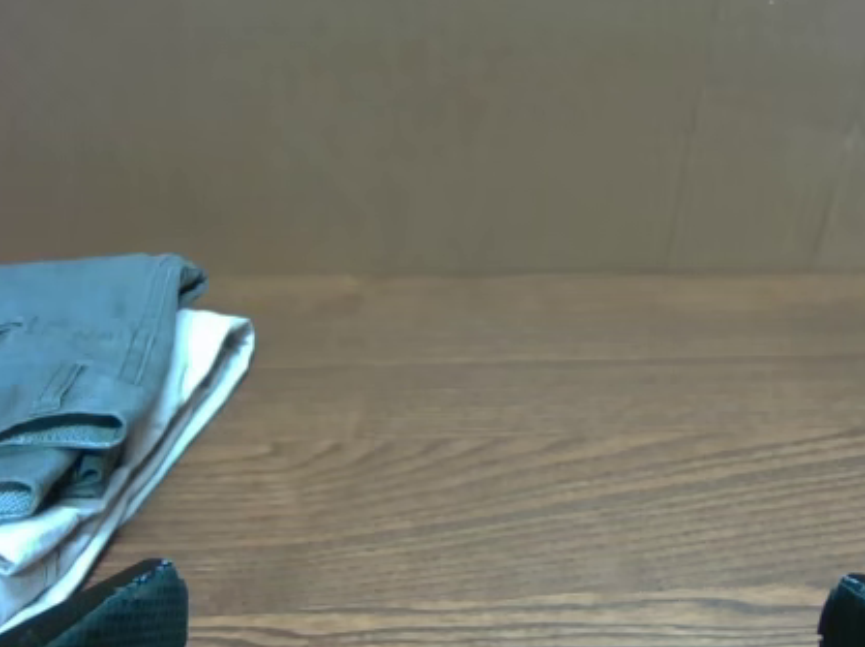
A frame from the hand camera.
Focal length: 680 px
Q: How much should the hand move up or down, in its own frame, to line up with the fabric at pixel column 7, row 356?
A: The gripper should go 66 millimetres down.
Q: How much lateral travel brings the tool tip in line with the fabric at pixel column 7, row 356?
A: 241 millimetres left, more or less.
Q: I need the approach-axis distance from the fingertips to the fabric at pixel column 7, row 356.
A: The fabric at pixel column 7, row 356 is 217 millimetres ahead.
